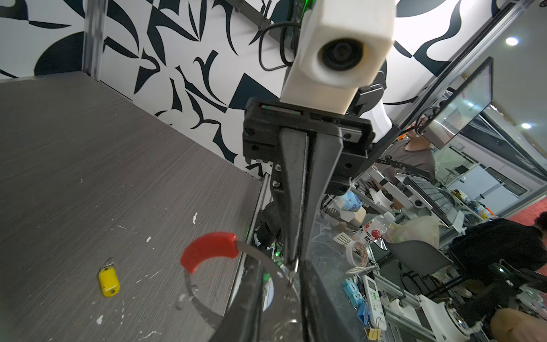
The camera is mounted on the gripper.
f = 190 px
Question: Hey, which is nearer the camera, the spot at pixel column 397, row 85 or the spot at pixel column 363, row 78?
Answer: the spot at pixel column 363, row 78

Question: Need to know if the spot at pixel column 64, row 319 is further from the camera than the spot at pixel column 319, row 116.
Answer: yes

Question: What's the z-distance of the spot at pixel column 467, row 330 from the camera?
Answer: approximately 65.5 centimetres

